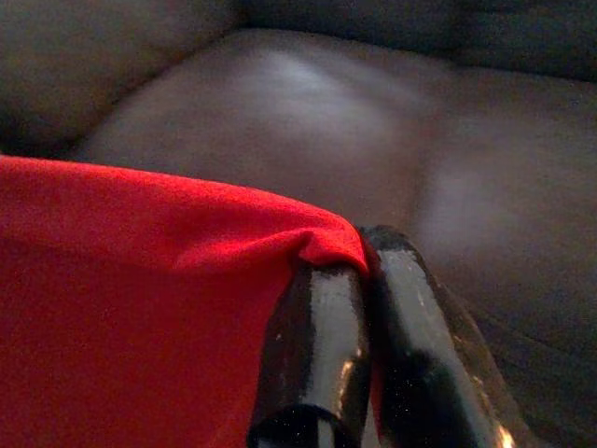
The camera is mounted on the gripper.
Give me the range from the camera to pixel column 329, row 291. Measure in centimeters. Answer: Approx. 6.4 cm
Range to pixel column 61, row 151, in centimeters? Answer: Approx. 51.9 cm
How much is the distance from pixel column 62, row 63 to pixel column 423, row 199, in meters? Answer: Approx. 0.512 m
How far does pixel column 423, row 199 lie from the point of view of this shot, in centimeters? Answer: Approx. 48.6 cm
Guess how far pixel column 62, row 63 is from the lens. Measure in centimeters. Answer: Approx. 50.6 cm
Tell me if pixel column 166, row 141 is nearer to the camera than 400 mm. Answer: No
